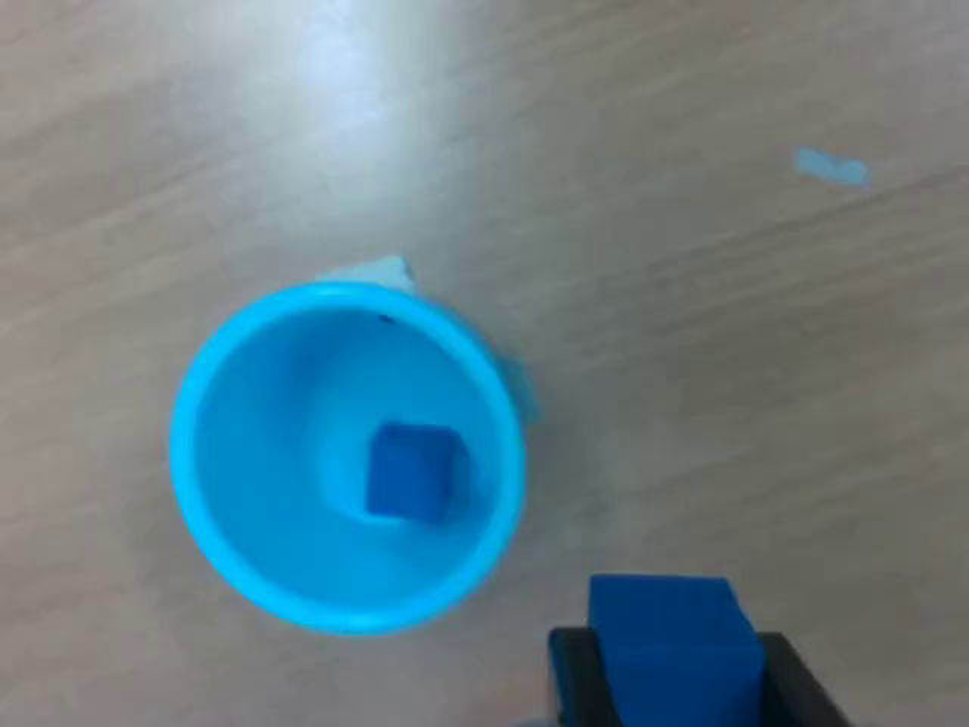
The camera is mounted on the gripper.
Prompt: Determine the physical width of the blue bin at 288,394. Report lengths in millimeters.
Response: Around 100 mm.

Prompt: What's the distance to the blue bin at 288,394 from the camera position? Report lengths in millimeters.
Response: Around 312 mm.

